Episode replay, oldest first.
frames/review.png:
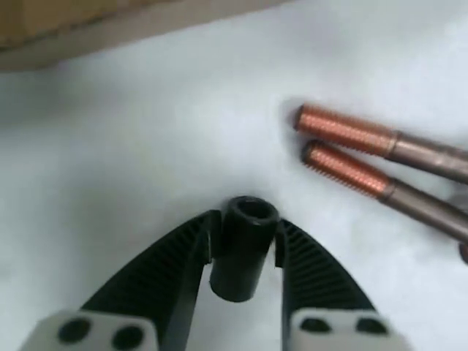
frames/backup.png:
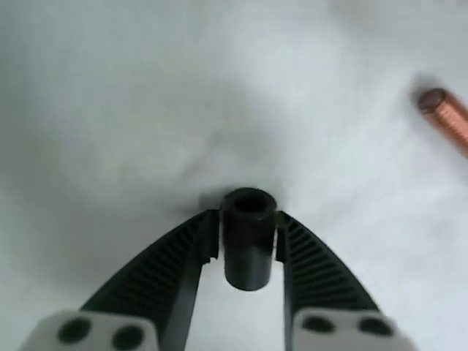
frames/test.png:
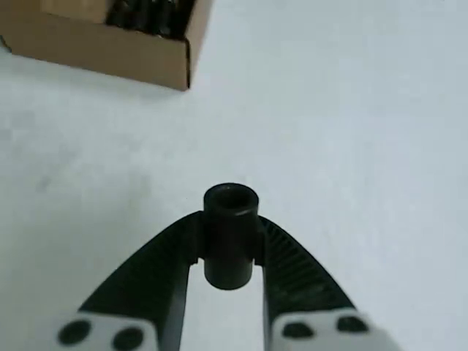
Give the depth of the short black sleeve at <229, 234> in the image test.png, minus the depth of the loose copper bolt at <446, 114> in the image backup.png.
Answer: 2.0 cm.
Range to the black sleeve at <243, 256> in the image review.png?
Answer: Around 11.3 cm.
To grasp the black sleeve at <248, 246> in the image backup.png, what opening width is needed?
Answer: Around 1.9 cm.
